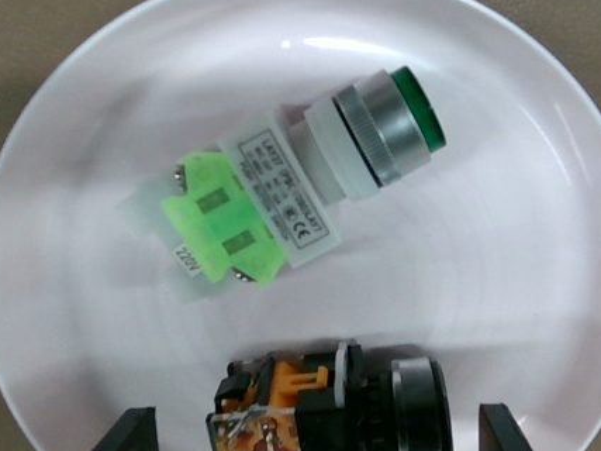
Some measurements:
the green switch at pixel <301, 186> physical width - 3.6cm
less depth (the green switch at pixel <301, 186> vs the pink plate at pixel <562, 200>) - the green switch
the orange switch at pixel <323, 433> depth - 14.8cm
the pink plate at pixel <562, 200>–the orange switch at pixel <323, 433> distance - 9.4cm
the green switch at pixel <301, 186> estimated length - 6.8cm
